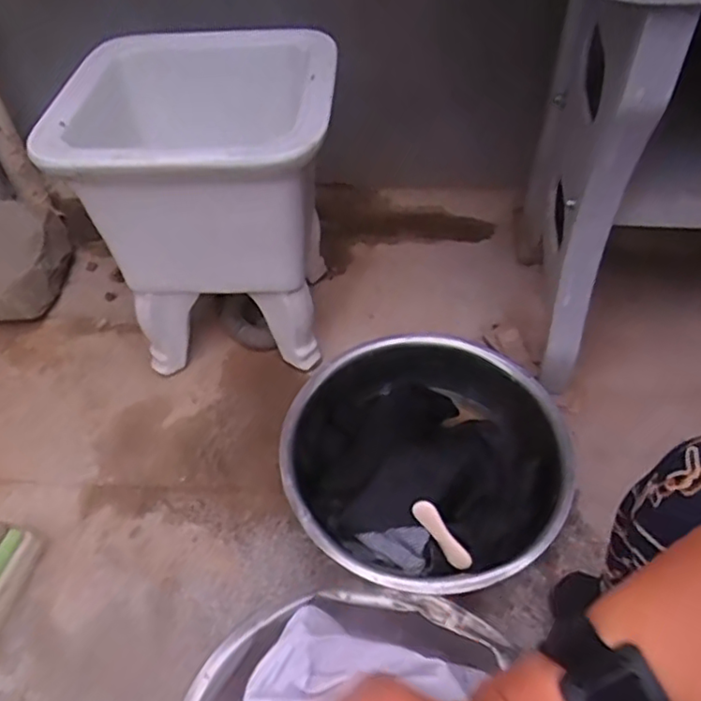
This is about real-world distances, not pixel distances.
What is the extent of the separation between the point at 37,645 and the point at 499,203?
95.0cm

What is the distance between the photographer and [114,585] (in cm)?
77.4

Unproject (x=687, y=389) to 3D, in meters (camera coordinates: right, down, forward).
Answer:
(0.468, 0.054, 0.885)

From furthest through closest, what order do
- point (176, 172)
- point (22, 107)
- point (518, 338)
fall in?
point (22, 107)
point (518, 338)
point (176, 172)

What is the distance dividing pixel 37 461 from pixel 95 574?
0.667 ft

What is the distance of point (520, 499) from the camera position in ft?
2.325

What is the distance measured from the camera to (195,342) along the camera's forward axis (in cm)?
103.3

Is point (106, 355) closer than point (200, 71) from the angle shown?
No

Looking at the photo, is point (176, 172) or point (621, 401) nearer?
point (176, 172)

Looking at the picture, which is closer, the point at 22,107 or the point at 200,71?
the point at 200,71

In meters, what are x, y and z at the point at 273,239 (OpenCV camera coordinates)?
(-0.092, -0.132, 0.755)

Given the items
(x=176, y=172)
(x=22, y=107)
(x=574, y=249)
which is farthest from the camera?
(x=22, y=107)

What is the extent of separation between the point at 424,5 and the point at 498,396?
656 mm

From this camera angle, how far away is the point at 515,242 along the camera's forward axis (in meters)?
1.109

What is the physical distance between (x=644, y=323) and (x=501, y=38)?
1.581ft

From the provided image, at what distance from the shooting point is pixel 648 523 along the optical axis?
36.4cm

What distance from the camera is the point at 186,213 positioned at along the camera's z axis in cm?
71.8

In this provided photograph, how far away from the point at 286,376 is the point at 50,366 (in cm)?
37.7

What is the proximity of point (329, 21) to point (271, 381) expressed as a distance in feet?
2.222

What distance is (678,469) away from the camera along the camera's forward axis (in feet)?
1.195

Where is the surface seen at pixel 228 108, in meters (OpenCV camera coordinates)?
(-0.174, -0.344, 0.904)

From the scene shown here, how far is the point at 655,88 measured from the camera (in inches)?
20.91

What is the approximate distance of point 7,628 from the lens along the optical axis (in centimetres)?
76.5
